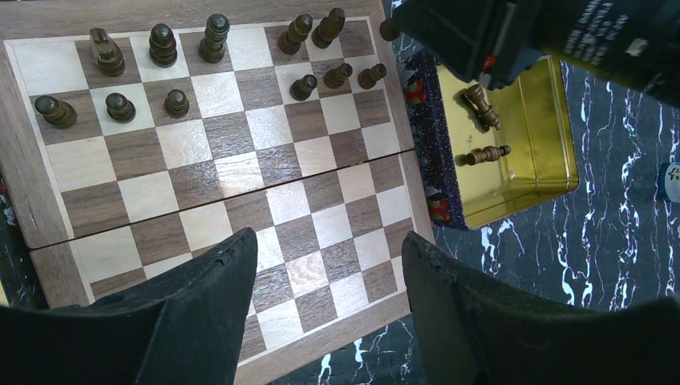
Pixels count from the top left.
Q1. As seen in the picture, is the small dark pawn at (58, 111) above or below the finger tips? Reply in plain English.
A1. The small dark pawn at (58, 111) appears above the finger tips in the picture.

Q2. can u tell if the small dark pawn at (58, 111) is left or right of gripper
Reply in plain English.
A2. The answer is left.

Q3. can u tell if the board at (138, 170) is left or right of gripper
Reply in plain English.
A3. The answer is left.

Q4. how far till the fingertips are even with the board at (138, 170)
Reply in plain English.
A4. Approx. 7.5 cm.

